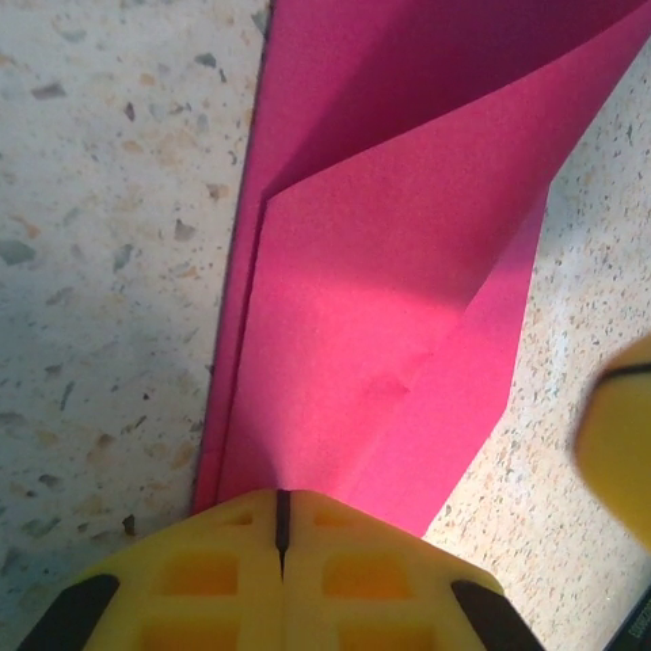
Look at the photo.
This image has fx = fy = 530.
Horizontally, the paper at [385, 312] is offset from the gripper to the right.
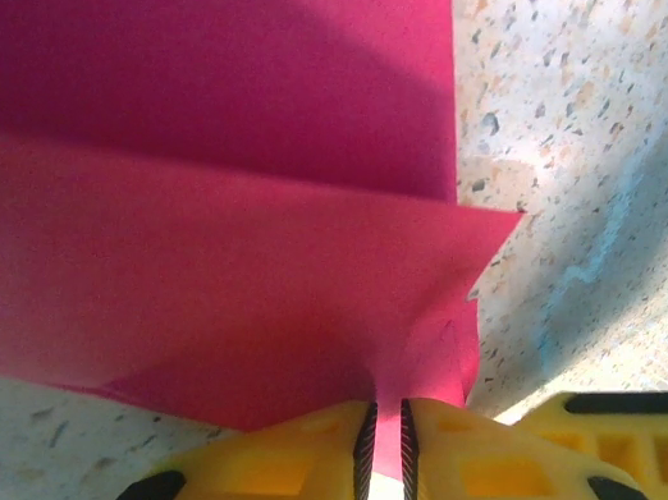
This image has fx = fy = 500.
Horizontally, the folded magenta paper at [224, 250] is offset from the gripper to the left.
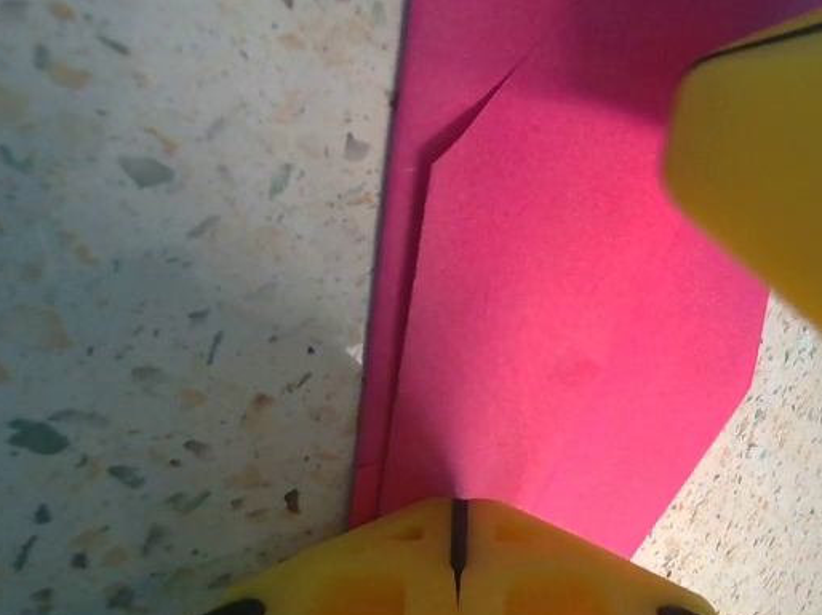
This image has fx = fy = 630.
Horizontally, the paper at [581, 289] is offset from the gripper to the right.
